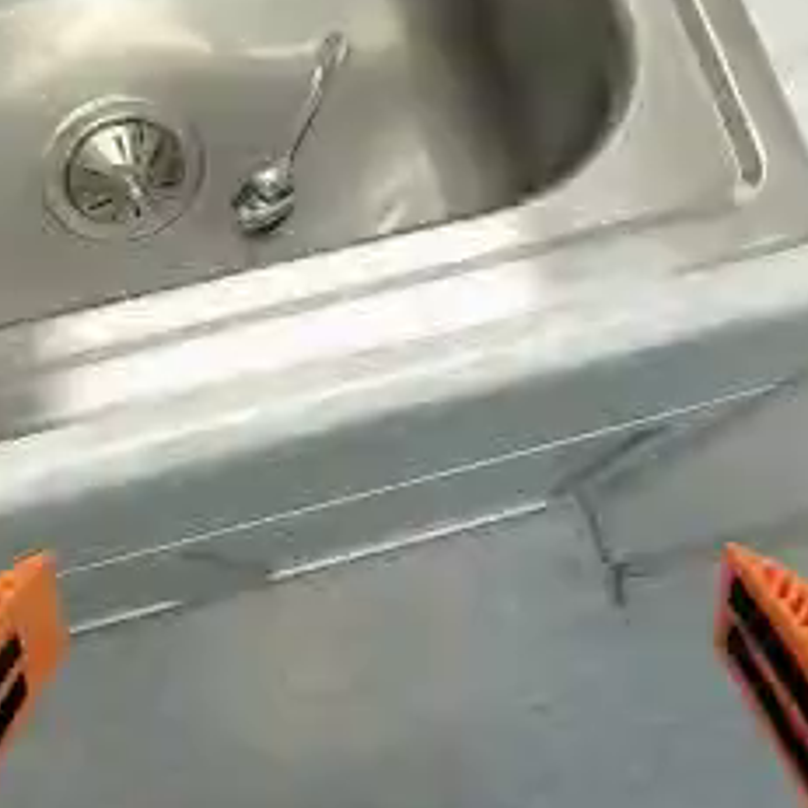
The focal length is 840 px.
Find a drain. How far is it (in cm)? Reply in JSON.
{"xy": [120, 162], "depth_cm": 57.1}
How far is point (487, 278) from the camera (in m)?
0.315
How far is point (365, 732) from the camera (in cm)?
108.6
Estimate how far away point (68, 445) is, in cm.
30.4
